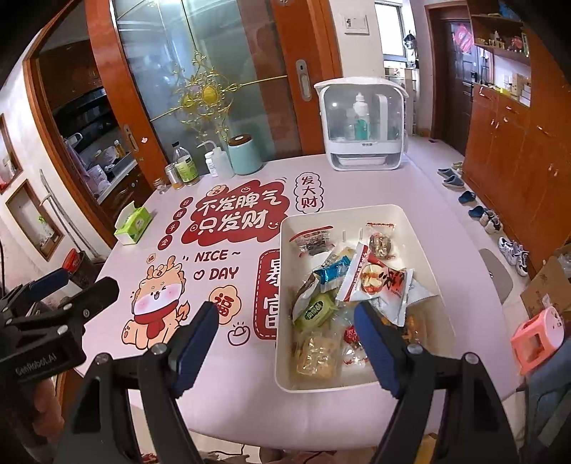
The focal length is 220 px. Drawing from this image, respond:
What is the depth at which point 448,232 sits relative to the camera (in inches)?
16.32

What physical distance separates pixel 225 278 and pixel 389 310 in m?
0.335

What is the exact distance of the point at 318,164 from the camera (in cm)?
72.2

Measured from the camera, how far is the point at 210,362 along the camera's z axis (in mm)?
333

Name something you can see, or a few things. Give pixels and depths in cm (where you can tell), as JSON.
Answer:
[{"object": "pink stool", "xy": [535, 339]}, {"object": "red-and-white packet", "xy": [378, 282], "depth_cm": 26.3}, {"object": "white bin", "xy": [343, 214], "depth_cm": 41.0}, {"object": "yellow pastry", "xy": [318, 353], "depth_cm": 28.3}, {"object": "cardboard box", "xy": [546, 286]}]

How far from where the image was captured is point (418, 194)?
1.719ft

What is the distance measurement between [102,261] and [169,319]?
1.519m

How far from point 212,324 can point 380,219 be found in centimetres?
39.2

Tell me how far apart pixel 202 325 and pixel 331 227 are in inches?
14.51

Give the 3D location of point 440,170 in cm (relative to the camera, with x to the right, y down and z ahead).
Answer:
(160.9, -78.3, 176.1)

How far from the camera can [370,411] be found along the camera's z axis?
233mm

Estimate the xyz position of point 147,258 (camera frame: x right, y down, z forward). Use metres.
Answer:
(-0.413, 0.038, 0.559)

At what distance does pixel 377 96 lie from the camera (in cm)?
47.1

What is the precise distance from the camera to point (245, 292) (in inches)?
16.75

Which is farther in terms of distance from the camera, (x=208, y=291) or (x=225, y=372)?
(x=208, y=291)

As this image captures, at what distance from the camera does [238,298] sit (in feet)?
1.370

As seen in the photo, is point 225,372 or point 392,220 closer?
point 225,372

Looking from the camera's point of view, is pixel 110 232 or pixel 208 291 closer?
pixel 208 291
